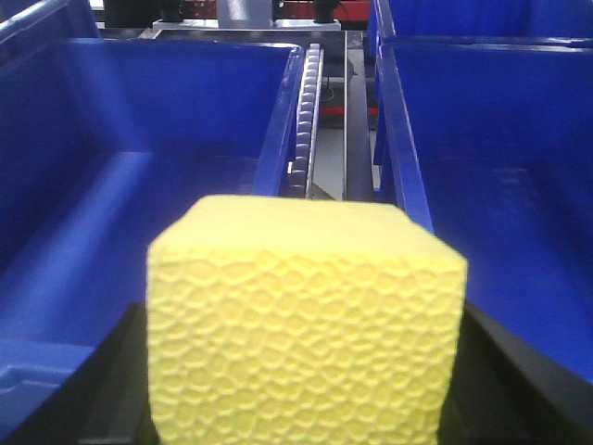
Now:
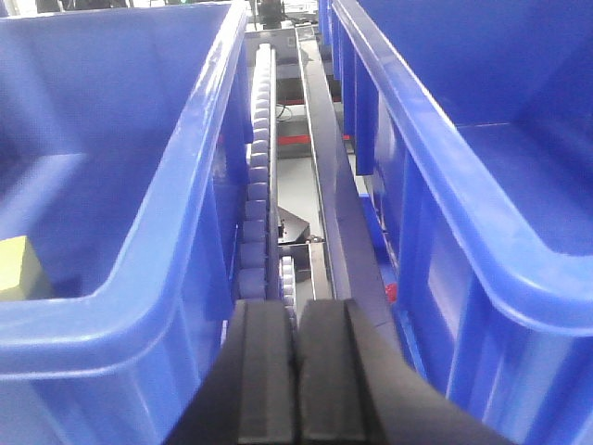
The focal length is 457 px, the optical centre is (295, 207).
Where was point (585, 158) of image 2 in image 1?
[580, 216]
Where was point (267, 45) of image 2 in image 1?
[317, 46]
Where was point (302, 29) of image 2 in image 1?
[352, 33]
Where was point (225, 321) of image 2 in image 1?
hidden
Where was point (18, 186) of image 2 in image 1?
[100, 180]
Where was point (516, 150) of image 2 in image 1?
[523, 198]
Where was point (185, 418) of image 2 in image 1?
on the gripper
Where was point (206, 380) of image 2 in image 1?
on the gripper
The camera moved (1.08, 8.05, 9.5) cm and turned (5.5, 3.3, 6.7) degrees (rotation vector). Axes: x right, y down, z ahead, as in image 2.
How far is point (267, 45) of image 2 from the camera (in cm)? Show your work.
In image 1: (317, 46)
Lens distortion: small
With the camera's turn undone = (317, 46) rotated by (-5.5, -3.3, -6.7) degrees = (275, 94)
Parallax in y = 94 - 45 = 49 px
Pixels from centre = 94 - 207 = -113 px
Depth = (focal length · move down - pixels from centre · move ahead) / parallax = (457 · 8.05 - (-113) · 9.5) / 49 = (3678.85 - (-1073.5)) / 49 = 4752.35 / 49 = 97.0 cm
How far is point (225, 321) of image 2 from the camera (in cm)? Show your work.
In image 1: hidden, so can't triangulate
Depth ≈ 31.4 cm
